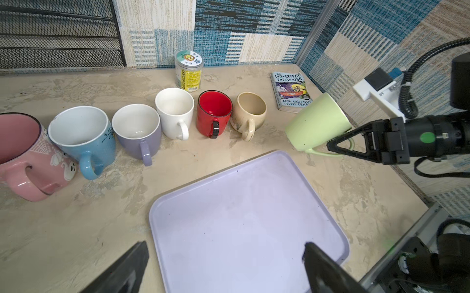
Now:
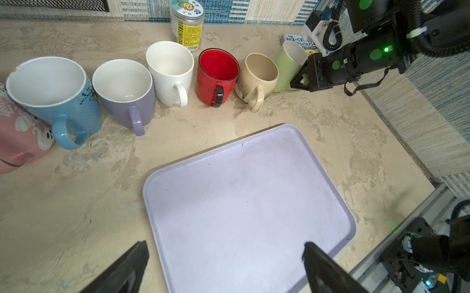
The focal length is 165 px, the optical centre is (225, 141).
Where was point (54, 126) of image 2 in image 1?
[81, 161]
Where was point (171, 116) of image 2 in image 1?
[174, 147]
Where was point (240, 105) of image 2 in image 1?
[235, 135]
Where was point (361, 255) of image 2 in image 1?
[357, 276]
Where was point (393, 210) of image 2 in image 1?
[387, 230]
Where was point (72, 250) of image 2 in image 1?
[85, 272]
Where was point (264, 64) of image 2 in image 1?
[253, 101]
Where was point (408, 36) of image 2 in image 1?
moved
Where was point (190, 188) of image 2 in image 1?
[191, 212]
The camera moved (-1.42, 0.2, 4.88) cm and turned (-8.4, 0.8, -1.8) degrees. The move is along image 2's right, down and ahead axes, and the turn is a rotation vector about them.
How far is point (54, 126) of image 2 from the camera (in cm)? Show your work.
Same point in image 1: (81, 161)
Lens distortion: small
Without the rotation = (81, 161) rotated by (8.4, -0.8, 1.8) degrees = (77, 132)
Parallax in x = 77 − 54 = 23 px
Pixels from centre = 77 − 225 = -148 px
Depth = (focal length × move right − pixels from centre × move ahead) ÷ parallax = (165 × (-1.42) − (-148) × 4.88) ÷ 23 = (-234.3 − (-722.24)) ÷ 23 = 487.94 ÷ 23 = 21.2 cm
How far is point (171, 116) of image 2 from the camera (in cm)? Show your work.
Same point in image 1: (174, 147)
Lens distortion: small
Without the rotation = (174, 147) rotated by (8.4, -0.8, 1.8) degrees = (171, 121)
Parallax in y = 121 − 116 = 5 px, too small to triangulate
Depth ≈ 36.0 cm
